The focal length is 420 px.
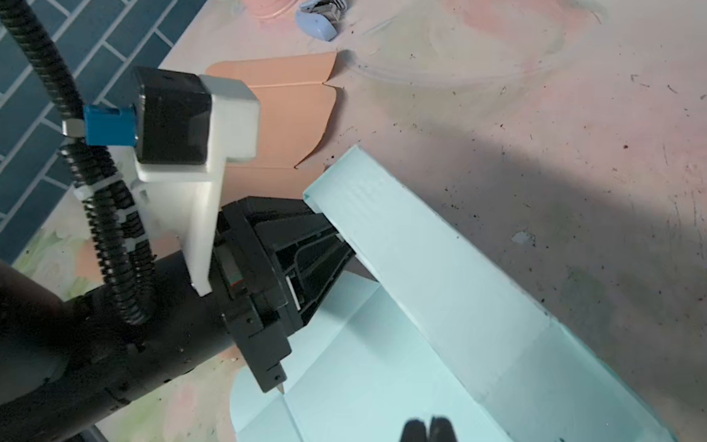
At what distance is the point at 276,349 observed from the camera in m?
0.230

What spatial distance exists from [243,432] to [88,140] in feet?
0.740

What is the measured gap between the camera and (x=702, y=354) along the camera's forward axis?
0.779 feet

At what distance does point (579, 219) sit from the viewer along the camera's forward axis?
0.986 ft

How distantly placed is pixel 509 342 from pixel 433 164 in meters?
0.239

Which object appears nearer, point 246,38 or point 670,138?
point 670,138

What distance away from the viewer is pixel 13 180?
2.110 ft

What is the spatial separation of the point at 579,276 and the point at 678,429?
0.101 metres

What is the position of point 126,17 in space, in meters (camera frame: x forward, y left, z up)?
(0.663, 0.319, 0.276)

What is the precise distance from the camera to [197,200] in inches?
8.10

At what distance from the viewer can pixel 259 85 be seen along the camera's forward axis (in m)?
0.531

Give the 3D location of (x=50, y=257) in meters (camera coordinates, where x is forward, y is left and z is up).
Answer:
(0.588, 0.359, -0.039)

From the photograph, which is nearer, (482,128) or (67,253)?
(482,128)

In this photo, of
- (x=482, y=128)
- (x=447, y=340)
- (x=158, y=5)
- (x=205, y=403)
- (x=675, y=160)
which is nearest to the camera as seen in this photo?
(x=447, y=340)

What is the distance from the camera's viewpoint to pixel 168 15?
70.3cm

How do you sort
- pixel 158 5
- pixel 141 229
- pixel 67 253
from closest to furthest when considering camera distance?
pixel 141 229, pixel 67 253, pixel 158 5

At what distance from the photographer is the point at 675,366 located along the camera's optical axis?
0.242 meters

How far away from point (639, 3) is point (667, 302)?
254 mm

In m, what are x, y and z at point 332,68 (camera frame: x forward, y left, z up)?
(0.485, 0.020, 0.161)

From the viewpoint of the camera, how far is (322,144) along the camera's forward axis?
17.74 inches

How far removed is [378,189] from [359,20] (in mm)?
344

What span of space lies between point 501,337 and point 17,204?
2.319 ft

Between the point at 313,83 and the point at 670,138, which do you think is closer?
the point at 670,138
